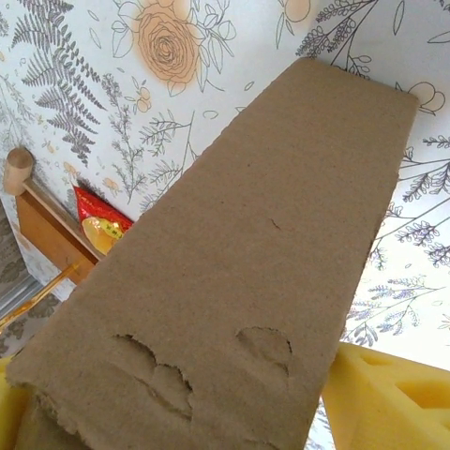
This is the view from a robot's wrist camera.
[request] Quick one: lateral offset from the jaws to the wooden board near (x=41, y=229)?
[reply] 18.4cm left.
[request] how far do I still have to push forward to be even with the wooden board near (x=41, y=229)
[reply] 35.9cm.
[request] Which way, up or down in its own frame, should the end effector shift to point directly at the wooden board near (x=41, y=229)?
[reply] Down.
